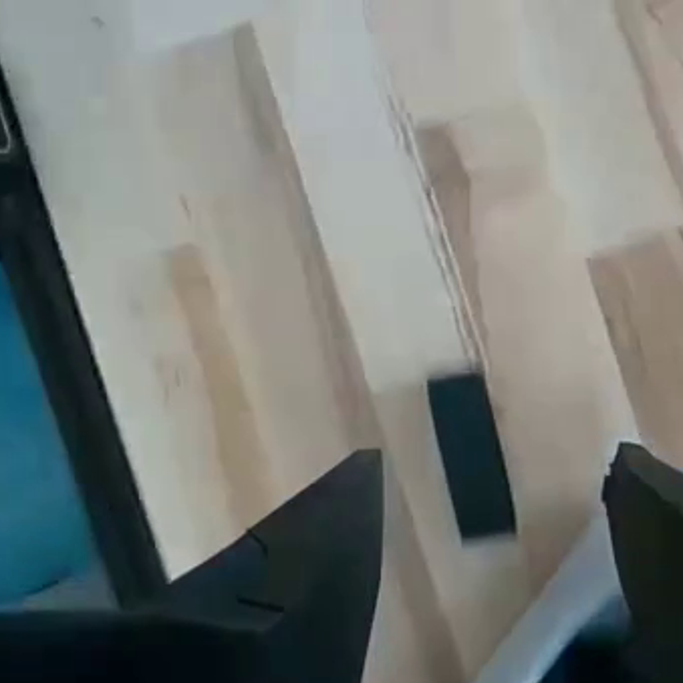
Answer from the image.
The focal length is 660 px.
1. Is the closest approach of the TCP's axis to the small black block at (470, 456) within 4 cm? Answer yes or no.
No
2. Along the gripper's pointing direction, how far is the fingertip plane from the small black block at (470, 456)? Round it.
10 cm
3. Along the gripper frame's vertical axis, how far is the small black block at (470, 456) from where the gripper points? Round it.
Down: 5 cm
